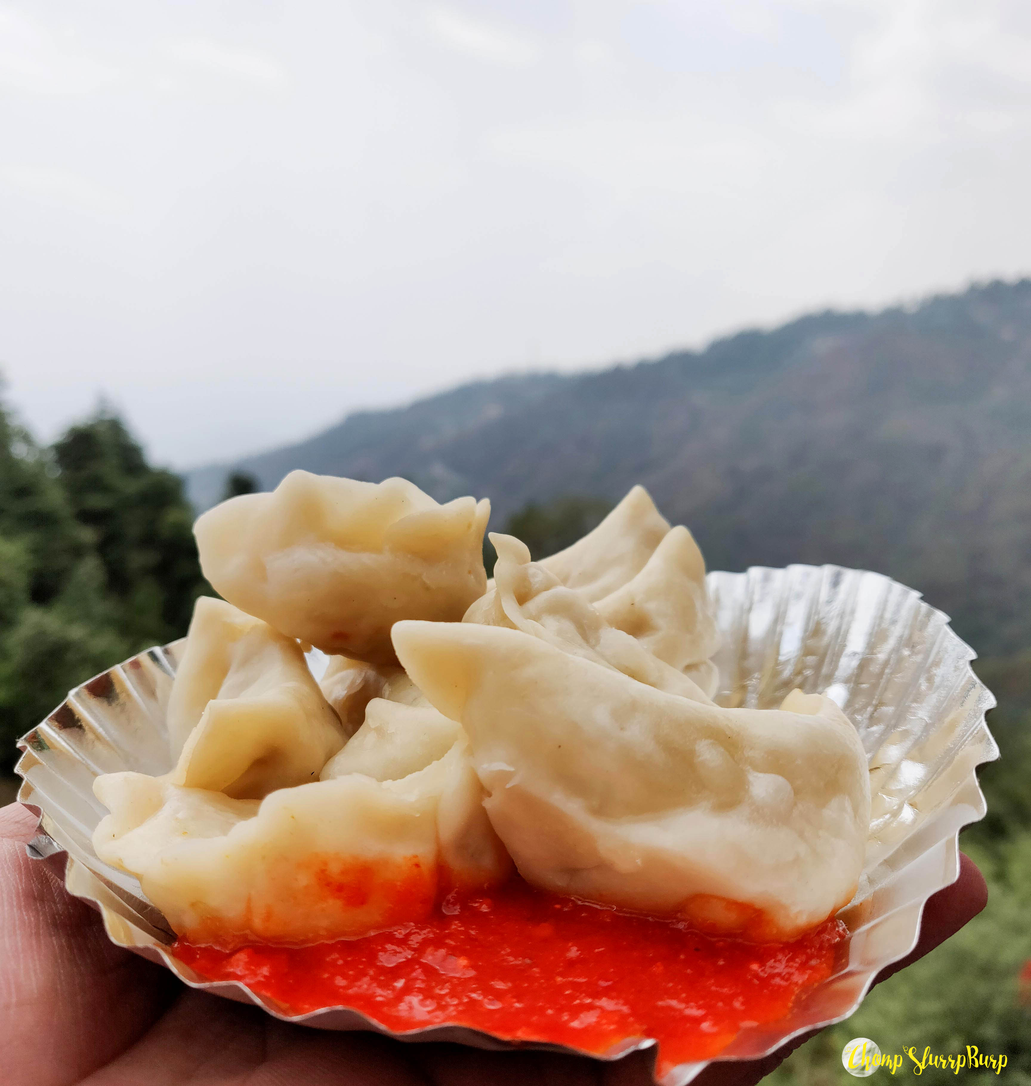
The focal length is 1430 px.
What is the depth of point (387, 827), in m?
0.199
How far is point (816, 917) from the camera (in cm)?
19.5
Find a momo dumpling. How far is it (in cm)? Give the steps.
Position in the image: (651, 782)
Edge pixels: (400, 658), (859, 870)
Span in the image = √((859 - 400)² + (870 - 658)²) = 506 px
Actual span ≈ 7.0 cm
Depth = focal length × actual span / span in the image = 1430 × 7.0 / 506 = 19.8 cm
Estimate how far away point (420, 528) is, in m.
0.232
